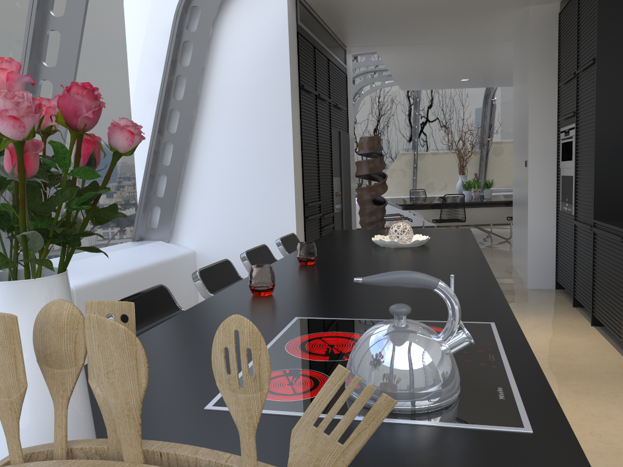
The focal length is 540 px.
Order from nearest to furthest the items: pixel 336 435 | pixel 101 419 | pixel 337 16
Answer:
pixel 336 435 → pixel 101 419 → pixel 337 16

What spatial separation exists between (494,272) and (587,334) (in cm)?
261

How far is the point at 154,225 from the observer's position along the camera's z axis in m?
5.07

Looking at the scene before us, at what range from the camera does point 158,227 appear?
4956 millimetres

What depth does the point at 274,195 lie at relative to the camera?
4.73m

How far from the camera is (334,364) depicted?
46.8 inches

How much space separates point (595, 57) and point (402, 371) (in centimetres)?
413

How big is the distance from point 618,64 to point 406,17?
2.31 meters

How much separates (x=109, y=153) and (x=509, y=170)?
10.3 m

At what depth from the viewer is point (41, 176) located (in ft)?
2.51

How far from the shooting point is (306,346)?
132 centimetres

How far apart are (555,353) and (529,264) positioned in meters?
2.16

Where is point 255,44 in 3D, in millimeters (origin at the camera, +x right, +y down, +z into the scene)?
(-482, -1623, 4622)

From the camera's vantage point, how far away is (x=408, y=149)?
1238 centimetres

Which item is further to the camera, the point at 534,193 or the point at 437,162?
the point at 437,162

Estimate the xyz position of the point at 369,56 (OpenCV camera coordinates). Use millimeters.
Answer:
(945, -2886, 8779)

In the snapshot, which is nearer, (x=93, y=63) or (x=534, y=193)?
(x=93, y=63)

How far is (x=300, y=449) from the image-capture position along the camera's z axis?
1.54ft

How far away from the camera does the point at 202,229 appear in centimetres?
495

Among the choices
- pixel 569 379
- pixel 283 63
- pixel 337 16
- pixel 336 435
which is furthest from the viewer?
pixel 337 16

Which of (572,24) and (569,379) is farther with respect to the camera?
(572,24)

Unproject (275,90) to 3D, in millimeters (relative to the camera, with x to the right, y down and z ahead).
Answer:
(-310, -1223, 4624)

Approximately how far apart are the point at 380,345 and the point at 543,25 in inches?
215
